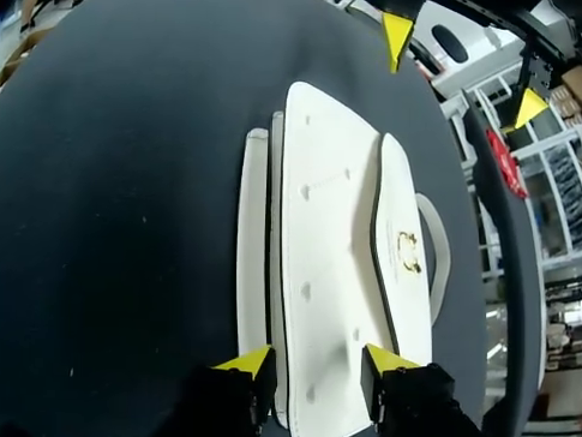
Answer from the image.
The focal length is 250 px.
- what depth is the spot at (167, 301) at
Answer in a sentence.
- The spot at (167, 301) sits 125mm from the camera.
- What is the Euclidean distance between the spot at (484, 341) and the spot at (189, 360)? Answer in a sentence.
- The real-world distance between the spot at (484, 341) and the spot at (189, 360) is approximately 451mm.
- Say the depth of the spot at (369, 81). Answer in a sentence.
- The spot at (369, 81) sits 326mm from the camera.
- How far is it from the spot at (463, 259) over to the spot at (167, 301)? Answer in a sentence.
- The direct distance between the spot at (463, 259) and the spot at (167, 301) works out to 383mm.
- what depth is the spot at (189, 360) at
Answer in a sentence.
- The camera sees the spot at (189, 360) at a depth of 119mm.
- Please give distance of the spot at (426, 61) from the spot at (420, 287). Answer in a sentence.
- The estimated distance from the spot at (420, 287) to the spot at (426, 61) is 1529mm.
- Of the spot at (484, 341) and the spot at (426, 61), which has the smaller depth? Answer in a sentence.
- Between the spot at (484, 341) and the spot at (426, 61), the one closer to the camera is the spot at (484, 341).
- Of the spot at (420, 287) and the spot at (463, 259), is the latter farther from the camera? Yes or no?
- Yes.
